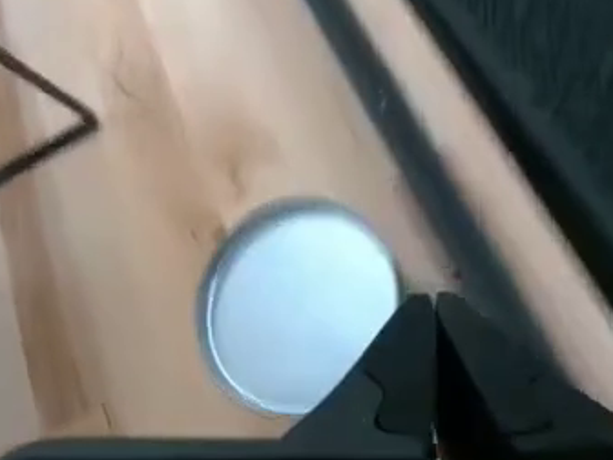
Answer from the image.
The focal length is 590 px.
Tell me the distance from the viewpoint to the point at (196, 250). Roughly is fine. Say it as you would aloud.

thirty-two centimetres

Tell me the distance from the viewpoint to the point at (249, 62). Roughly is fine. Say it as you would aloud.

thirty-four centimetres

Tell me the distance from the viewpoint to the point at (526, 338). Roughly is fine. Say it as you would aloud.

twenty-two centimetres

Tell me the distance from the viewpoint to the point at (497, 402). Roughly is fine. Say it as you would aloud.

seven centimetres

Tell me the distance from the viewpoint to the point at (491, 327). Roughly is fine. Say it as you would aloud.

nine centimetres

